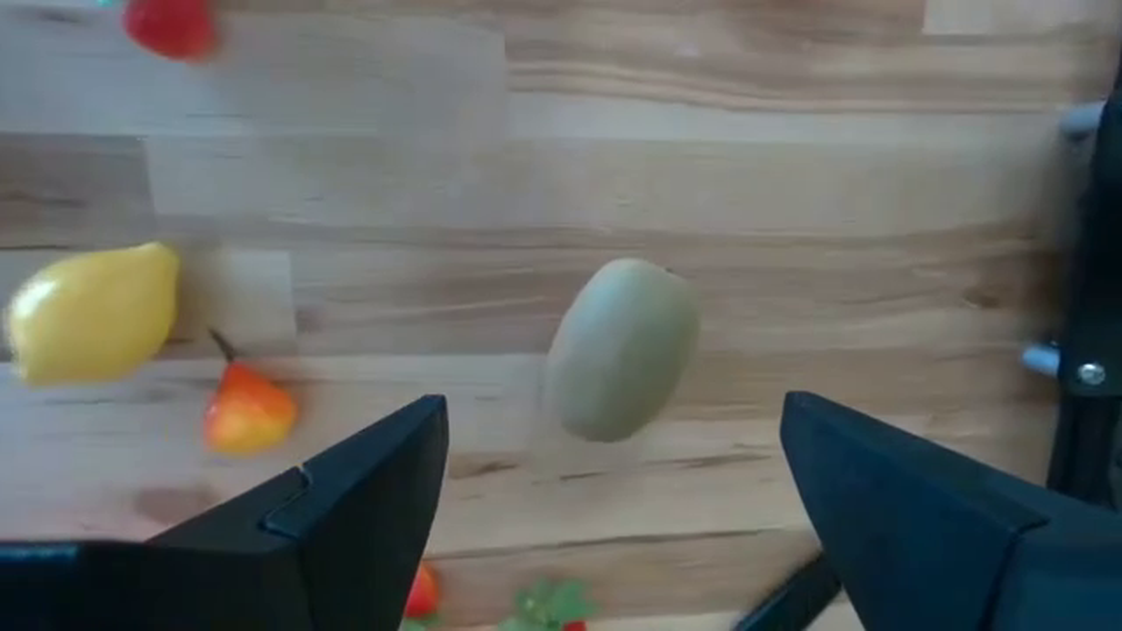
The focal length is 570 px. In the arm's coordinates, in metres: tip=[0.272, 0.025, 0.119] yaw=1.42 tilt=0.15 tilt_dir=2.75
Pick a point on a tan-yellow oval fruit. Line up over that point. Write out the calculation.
Tan-yellow oval fruit: at (624, 340)
Going straight down, the gripper lands at: (592, 309)
Offset right in the picture ~ 0.012 m
Offset up in the picture ~ -0.010 m
Picture right, in the arm's axes = (cos(yaw), sin(yaw)) = (cos(1.42), sin(1.42)) = (0.150, 0.989)
Picture up, in the arm's axes = (-sin(yaw), cos(yaw)) = (-0.989, 0.150)
Move = offset right * picture right + offset up * picture up = 0.012 * (0.150, 0.989) + (-0.010) * (-0.989, 0.150) = (0.012, 0.010) m
New position = tip + move = (0.272, 0.025) + (0.012, 0.010) = (0.284, 0.035) m
Distance to move = sqrt(0.012**2 + 0.010**2) = 0.016 m
Lined up already (within 0.02 m)? 0.016 < 0.02, so yes
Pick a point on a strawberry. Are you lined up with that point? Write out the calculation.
Strawberry: at (423, 603)
Going straight down, the gripper lands at: (592, 309)
Offset right in the picture ~ -0.071 m
Offset up in the picture ~ -0.135 m
Picture right, in the arm's axes = (cos(yaw), sin(yaw)) = (cos(1.42), sin(1.42)) = (0.150, 0.989)
Picture up, in the arm's axes = (-sin(yaw), cos(yaw)) = (-0.989, 0.150)
Move = offset right * picture right + offset up * picture up = -0.071 * (0.150, 0.989) + (-0.135) * (-0.989, 0.150) = (0.123, -0.090) m
New position = tip + move = (0.272, 0.025) + (0.123, -0.090) = (0.395, -0.065) m
Distance to move = sqrt(0.123**2 + (-0.090)**2) = 0.152 m
Lined up (within 0.02 m)? 0.152 >= 0.02, so no
